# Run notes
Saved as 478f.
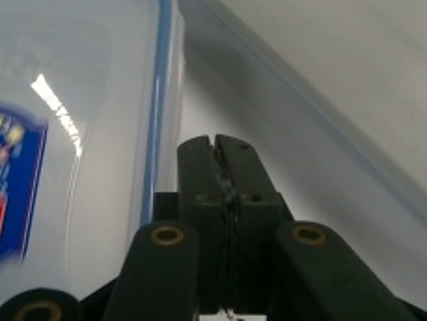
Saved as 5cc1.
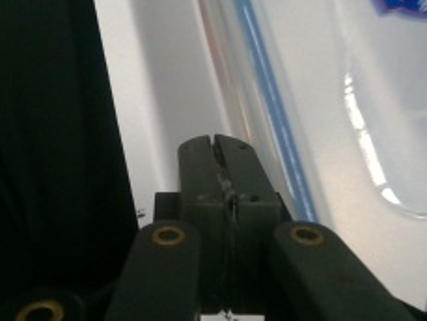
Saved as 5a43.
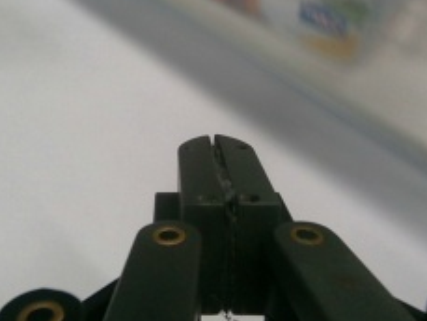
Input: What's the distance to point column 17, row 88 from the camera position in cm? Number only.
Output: 26.6
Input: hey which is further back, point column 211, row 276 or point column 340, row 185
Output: point column 340, row 185
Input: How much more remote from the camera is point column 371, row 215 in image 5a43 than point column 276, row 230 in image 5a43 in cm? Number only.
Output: 15.5
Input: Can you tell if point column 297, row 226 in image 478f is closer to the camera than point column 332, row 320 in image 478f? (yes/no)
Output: No
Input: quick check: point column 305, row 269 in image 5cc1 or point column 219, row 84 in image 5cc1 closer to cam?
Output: point column 305, row 269 in image 5cc1
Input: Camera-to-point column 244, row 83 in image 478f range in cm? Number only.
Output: 22.3
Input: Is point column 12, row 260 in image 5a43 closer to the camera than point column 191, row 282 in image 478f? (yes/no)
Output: No
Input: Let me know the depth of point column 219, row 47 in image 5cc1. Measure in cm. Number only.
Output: 18.2
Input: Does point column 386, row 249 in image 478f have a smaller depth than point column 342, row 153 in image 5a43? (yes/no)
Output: Yes
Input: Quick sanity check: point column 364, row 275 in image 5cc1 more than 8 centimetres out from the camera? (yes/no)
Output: No
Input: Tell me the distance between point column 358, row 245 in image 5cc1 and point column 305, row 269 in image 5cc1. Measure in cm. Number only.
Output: 10.7
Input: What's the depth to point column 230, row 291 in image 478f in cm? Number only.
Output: 8.3
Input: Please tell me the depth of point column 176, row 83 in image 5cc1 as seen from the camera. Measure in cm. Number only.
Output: 17.8
